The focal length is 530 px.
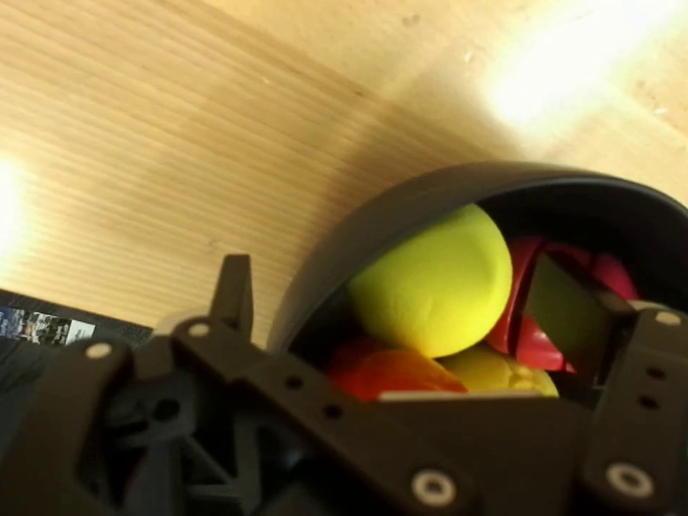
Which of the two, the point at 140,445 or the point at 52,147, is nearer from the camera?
the point at 140,445

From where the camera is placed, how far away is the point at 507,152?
0.198 m

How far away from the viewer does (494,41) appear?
0.179 meters

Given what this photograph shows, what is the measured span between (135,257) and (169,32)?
7.6cm

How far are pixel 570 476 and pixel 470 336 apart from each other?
3.83 inches

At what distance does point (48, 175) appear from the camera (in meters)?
0.165

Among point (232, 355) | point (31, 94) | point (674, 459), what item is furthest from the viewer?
point (31, 94)

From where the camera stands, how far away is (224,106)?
0.552ft

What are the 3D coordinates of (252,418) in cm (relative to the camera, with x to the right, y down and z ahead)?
(-1.6, 2.8, 9.1)

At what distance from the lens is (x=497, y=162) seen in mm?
184

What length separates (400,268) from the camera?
0.551 feet

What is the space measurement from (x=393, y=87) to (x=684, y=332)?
11.1 cm

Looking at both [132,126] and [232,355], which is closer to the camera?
[232,355]

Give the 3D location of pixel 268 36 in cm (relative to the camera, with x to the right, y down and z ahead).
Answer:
(-2.4, -6.9, 16.2)

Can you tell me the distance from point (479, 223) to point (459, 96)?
0.047 meters

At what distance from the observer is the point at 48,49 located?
15.1cm

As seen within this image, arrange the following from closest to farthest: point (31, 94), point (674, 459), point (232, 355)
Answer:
point (674, 459) < point (232, 355) < point (31, 94)

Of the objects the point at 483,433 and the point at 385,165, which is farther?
the point at 385,165

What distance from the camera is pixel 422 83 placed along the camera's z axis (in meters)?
0.179

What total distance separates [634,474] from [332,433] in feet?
0.132

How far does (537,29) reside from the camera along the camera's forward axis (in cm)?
18.1

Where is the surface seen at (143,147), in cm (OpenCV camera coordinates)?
(-6.5, -3.6, 16.8)

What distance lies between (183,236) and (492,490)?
0.139 m
